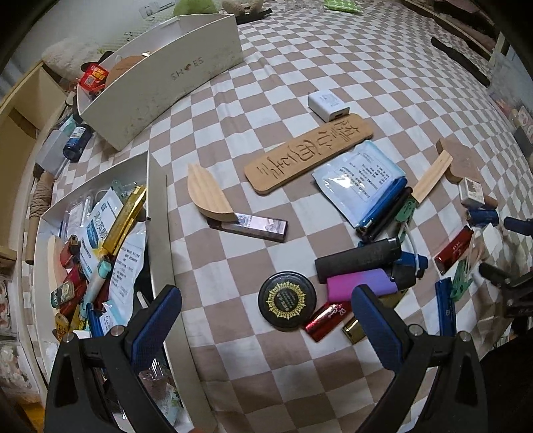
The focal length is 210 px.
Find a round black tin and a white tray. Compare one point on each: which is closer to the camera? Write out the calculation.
Round black tin: at (287, 301), depth: about 15.8 cm
White tray: at (156, 213), depth: about 18.4 cm
Depths: 15.8 < 18.4
Closer: round black tin
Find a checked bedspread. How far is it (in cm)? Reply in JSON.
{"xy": [252, 84], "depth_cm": 27.3}
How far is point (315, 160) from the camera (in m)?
0.21
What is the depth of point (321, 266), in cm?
17.0
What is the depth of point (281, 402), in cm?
13.8
